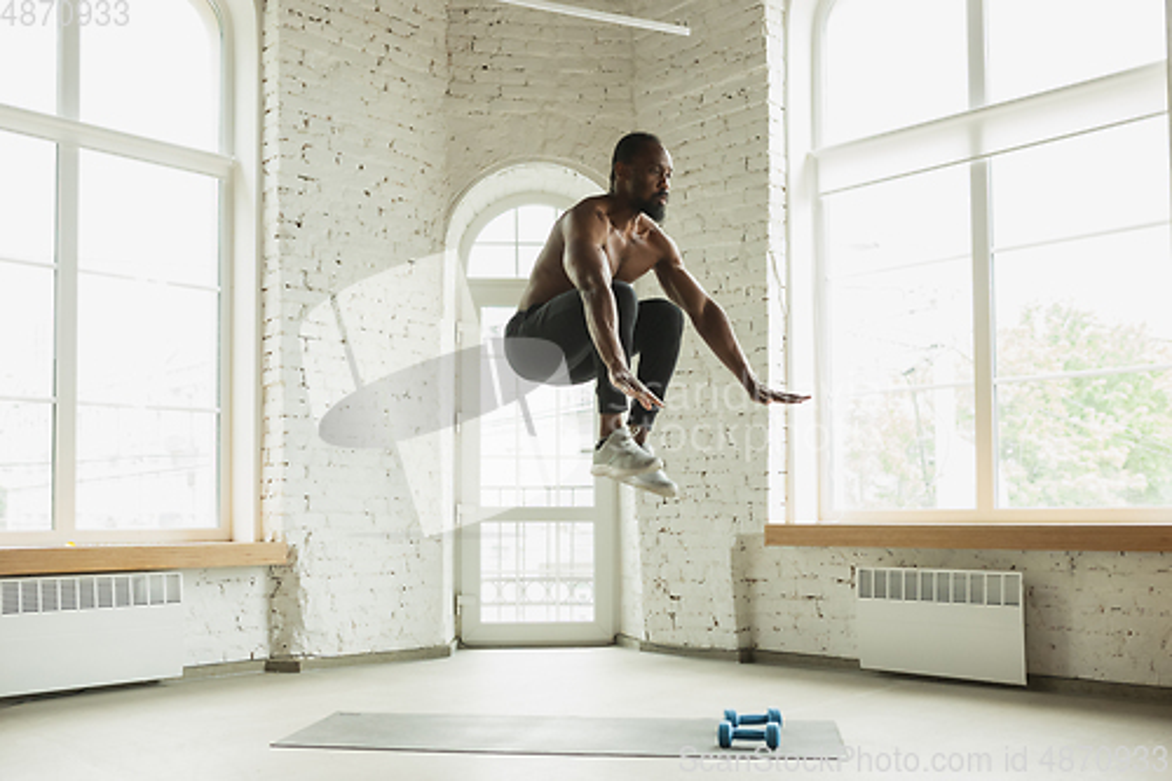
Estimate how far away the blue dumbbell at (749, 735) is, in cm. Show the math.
Endpoints: (717, 735), (780, 736)
True span ≈ 22.2 cm
Apparent span = sqrt((780 - 717)^2 + (736 - 735)^2) = 63 px
Focal length ≈ 1080 px
Depth = focal length * true span / apparent span = 1080 * 22.2 / 63 = 380.6 cm
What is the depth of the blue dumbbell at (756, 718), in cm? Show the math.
Endpoints: (723, 718), (782, 716)
True span ≈ 21.4 cm
Apparent span = sqrt((782 - 723)^2 + (718 - 716)^2) = 59 px
Depth = focal length * true span / apparent span = 1080 * 21.4 / 59 = 391.7 cm
